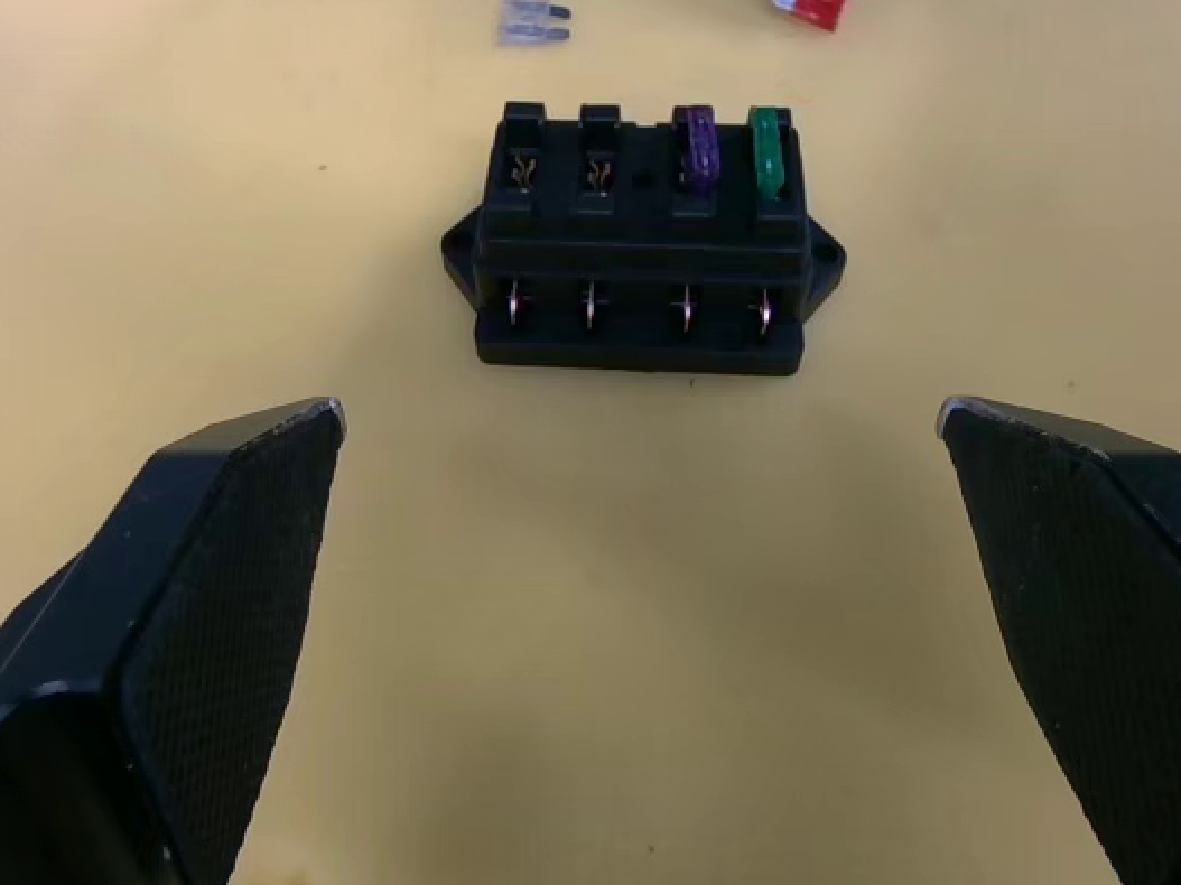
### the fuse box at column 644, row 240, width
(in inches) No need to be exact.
Roughly 2 inches.

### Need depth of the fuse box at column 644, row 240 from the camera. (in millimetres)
Roughly 161 millimetres.

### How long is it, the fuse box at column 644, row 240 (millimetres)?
Roughly 82 millimetres.

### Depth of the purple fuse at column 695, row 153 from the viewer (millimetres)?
Roughly 161 millimetres.

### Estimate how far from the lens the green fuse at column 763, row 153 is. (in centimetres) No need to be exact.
Roughly 16 centimetres.

